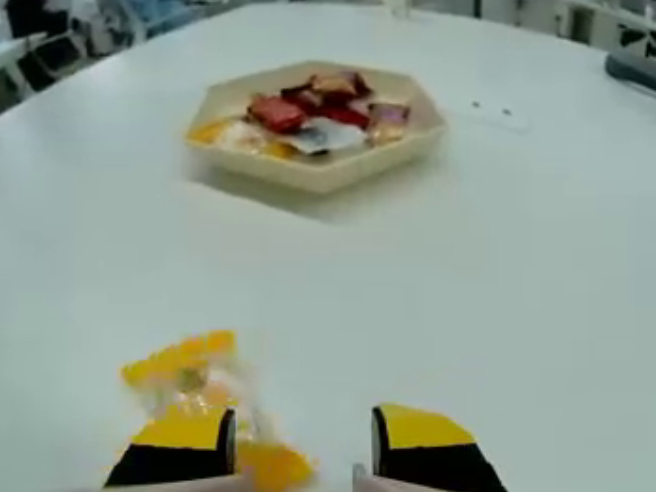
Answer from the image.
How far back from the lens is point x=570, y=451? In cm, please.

13.0 cm

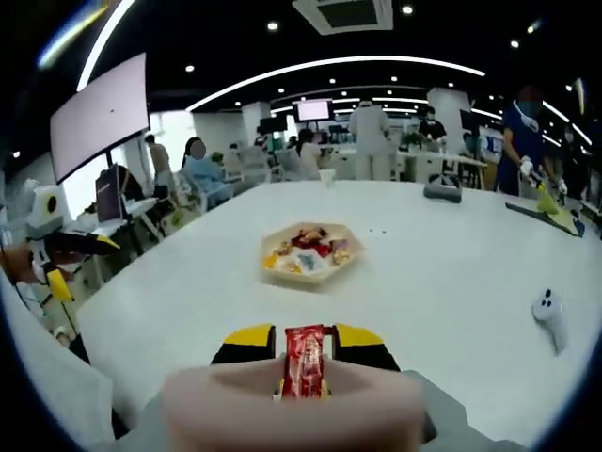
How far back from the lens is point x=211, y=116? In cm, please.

473.8 cm

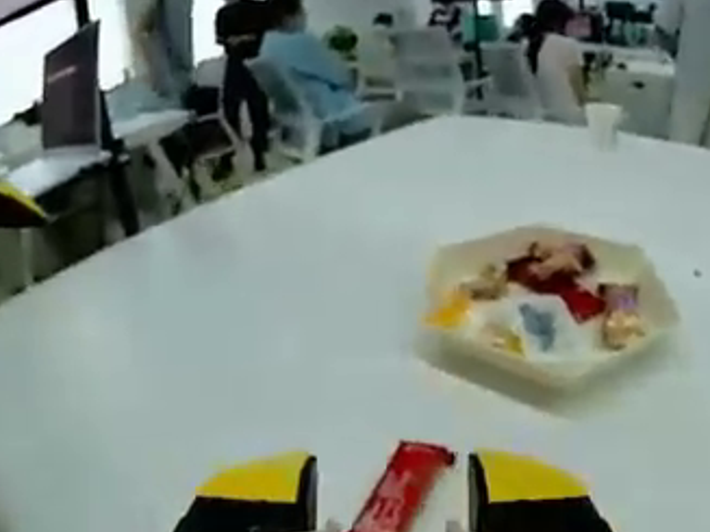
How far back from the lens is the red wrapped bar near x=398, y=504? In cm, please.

21.6 cm

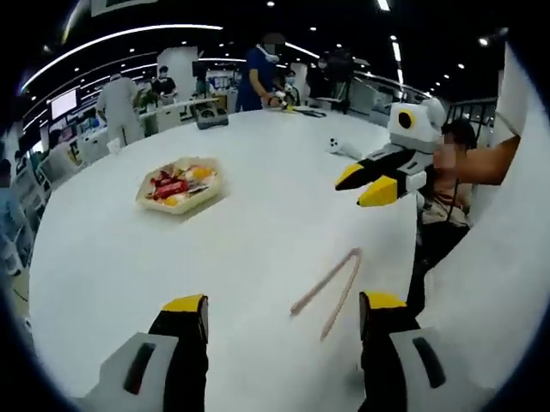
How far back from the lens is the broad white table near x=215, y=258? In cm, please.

23.8 cm

